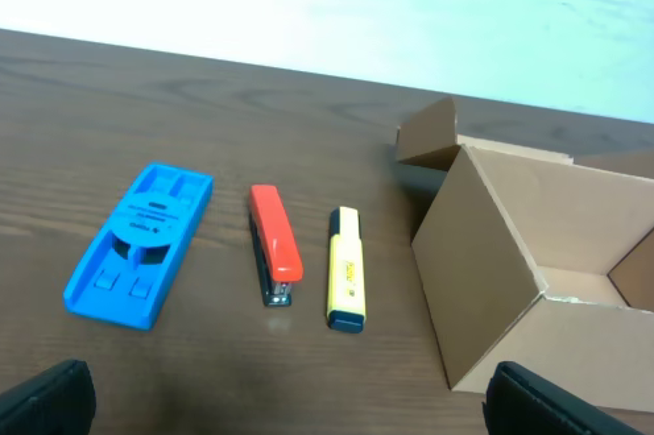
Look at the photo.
- from the fingertips, is the box at (561, 240) under 60 centimeters away
Answer yes or no.
- Yes.
- What's the forward offset of the blue magnetic whiteboard duster at (123, 274) from the fingertips along the tool axis in cm?
- Around 16.3 centimeters.
- how far left-right is the yellow highlighter at (346, 280) relative to the hand
Measure in cm.
- 4.2 centimeters to the right.
- Relative to my gripper, is the blue magnetic whiteboard duster at (123, 274) on the left or the right?
- Left.
